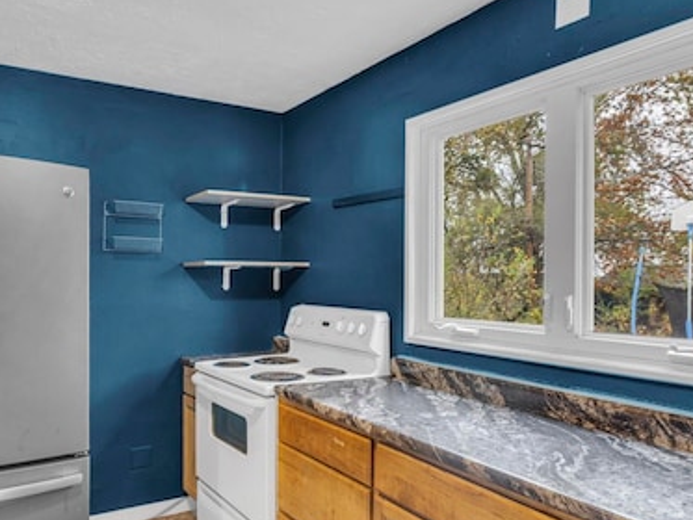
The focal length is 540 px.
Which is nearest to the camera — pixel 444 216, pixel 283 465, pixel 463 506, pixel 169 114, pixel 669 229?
pixel 463 506

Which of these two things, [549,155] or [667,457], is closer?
[667,457]

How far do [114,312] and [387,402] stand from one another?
163 cm

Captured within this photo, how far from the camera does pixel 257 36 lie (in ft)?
7.81

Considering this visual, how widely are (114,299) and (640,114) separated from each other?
8.03 ft

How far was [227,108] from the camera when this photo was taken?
3263mm

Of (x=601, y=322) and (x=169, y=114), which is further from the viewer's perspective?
(x=169, y=114)

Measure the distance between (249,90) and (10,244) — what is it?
66.7 inches

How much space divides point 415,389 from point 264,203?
150 cm

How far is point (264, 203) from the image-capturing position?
3223 millimetres

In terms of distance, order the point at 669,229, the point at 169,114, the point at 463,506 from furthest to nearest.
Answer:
the point at 169,114
the point at 669,229
the point at 463,506

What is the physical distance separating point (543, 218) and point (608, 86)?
1.51 ft

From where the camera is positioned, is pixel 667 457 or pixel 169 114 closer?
pixel 667 457

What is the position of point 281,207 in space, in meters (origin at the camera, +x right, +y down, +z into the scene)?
(-0.42, -0.32, 3.35)

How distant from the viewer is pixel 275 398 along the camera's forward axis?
2.15m

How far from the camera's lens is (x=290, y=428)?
207cm

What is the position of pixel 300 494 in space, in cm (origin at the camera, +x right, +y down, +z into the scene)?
(-18, 88, 200)

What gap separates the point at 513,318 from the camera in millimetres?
2190

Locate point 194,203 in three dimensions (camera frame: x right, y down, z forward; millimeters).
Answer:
(-900, -331, 3095)

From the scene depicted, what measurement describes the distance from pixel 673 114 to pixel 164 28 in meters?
1.87

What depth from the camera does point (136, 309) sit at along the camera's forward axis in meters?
2.87

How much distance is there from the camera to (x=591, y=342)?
1.86m

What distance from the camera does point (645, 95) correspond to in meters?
1.85
